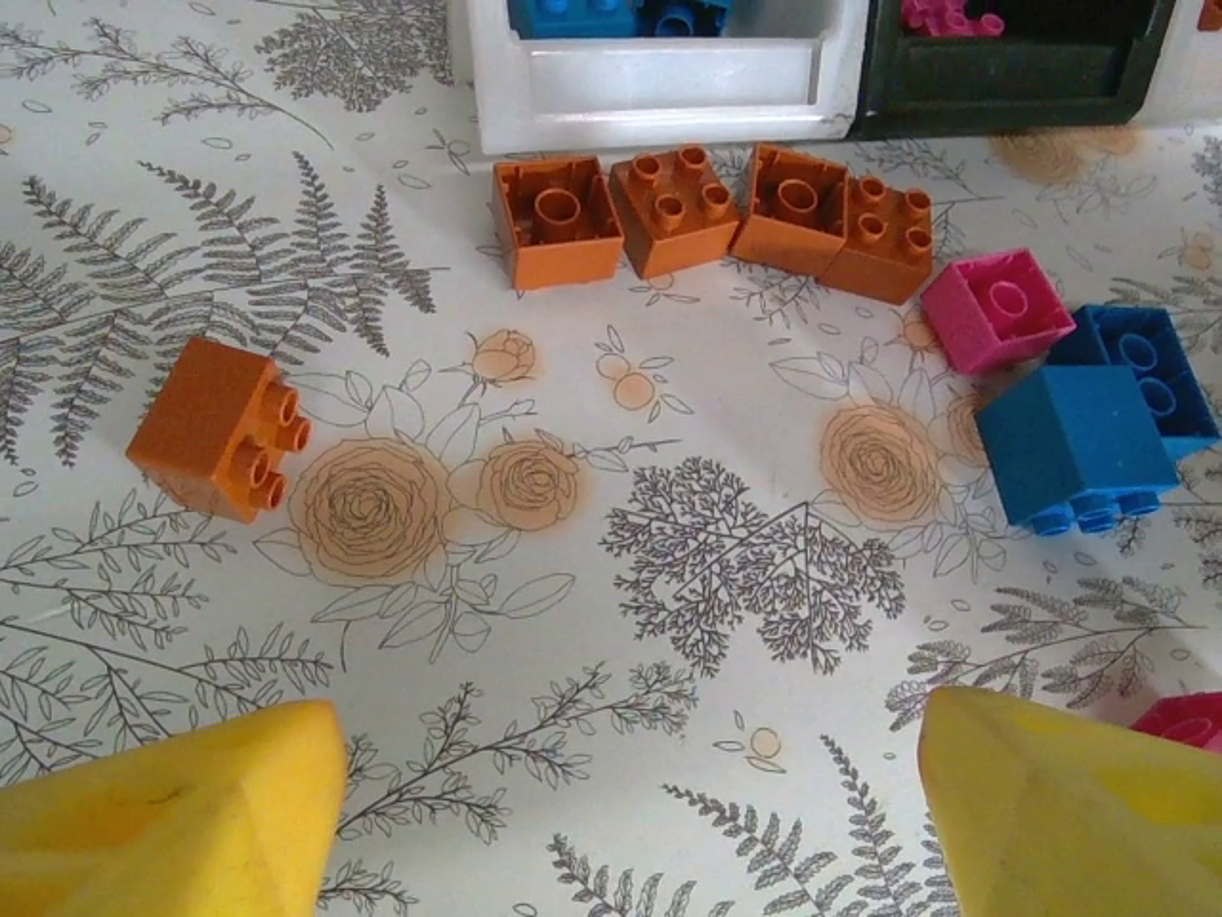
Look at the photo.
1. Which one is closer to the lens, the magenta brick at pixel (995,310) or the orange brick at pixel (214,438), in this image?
The orange brick
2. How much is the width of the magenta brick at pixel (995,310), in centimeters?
About 3.8 cm
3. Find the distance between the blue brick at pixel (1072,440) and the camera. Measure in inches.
About 8.0 in
